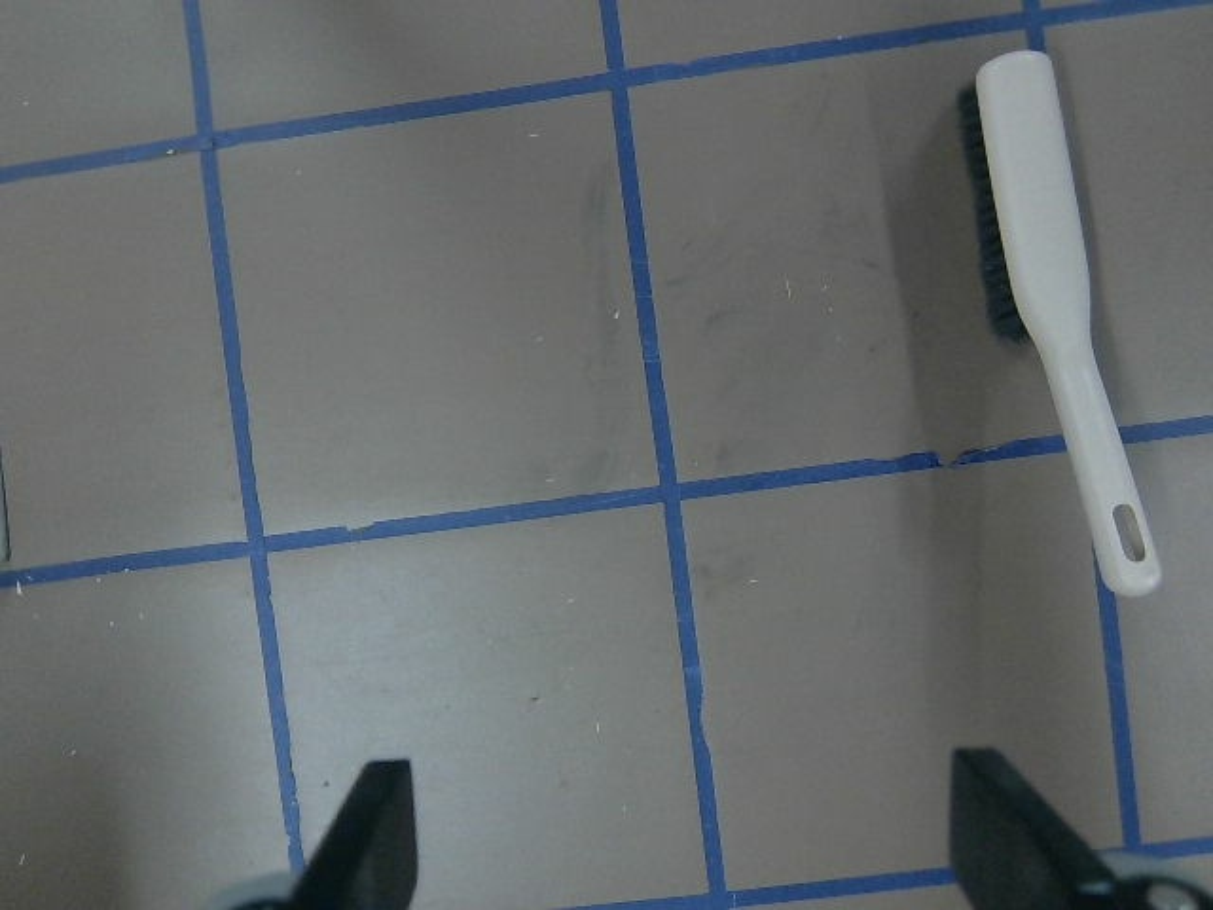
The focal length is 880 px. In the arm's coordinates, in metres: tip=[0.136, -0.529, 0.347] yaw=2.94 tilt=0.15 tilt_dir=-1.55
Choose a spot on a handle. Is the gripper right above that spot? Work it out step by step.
Handle: at (1122, 535)
Spot straight below the gripper: (658, 586)
Offset right in the picture ≈ 0.219 m
Offset up in the picture ≈ 0.029 m
Picture right, in the arm's axes = (cos(yaw), sin(yaw)) = (cos(2.94), sin(2.94)) = (-0.980, 0.200)
Picture up, in the arm's axes = (-sin(yaw), cos(yaw)) = (-0.200, -0.980)
Move = offset right · picture right + offset up · picture up = 0.219 · (-0.980, 0.200) + 0.029 · (-0.200, -0.980) = (-0.220, 0.015) m
Target = tip + move = (0.136, -0.529) + (-0.220, 0.015) = (-0.084, -0.514) m
Distance to move = √((-0.220)² + 0.015²) = 0.221 m
Lined up (within 0.02 m)? 0.221 ≥ 0.02, so no
